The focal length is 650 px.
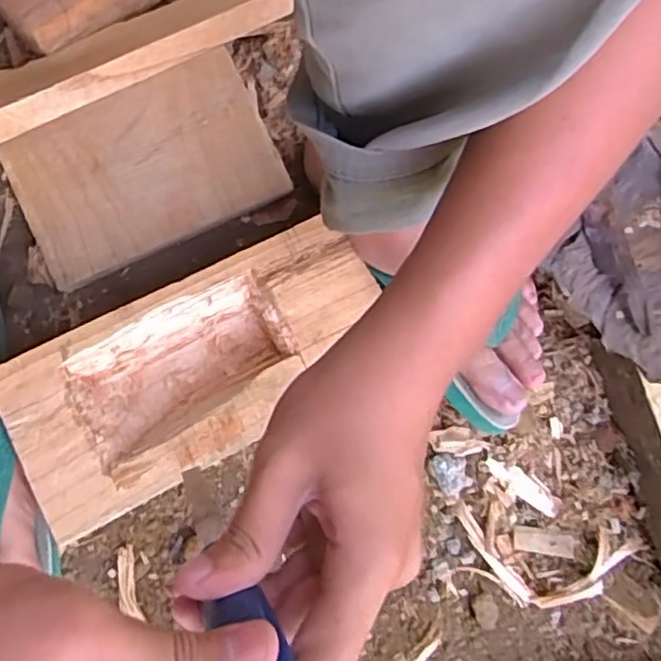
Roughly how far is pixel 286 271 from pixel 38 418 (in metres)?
0.187

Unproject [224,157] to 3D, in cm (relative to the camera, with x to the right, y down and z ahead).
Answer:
(-8.2, -13.4, 48.5)

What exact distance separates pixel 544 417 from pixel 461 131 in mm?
315

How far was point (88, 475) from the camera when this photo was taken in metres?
0.407

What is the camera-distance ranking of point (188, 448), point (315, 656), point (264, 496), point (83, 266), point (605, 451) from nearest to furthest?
point (315, 656) → point (264, 496) → point (188, 448) → point (83, 266) → point (605, 451)

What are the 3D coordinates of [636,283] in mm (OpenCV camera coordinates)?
(204, -34, 449)

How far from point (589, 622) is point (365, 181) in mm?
399

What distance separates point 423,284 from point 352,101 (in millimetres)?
98

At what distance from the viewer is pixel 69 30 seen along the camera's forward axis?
18.34 inches

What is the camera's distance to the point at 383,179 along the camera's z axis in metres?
0.314

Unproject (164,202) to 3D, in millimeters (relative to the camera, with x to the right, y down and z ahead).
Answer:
(-126, -97, 475)

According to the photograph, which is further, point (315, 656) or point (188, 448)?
point (188, 448)

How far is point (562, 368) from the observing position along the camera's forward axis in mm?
503

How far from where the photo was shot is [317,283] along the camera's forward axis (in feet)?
1.484

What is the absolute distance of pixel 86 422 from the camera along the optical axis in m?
0.417

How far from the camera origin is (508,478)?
1.681ft

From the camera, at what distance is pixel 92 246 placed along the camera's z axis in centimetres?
46.6

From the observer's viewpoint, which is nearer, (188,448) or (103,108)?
(188,448)

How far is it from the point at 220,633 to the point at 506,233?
16.9cm

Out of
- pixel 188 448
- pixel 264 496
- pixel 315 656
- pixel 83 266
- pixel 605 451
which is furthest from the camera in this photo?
pixel 605 451

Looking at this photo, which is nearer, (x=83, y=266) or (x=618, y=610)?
(x=83, y=266)

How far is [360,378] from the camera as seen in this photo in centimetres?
25.8

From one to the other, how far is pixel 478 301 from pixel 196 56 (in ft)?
1.135
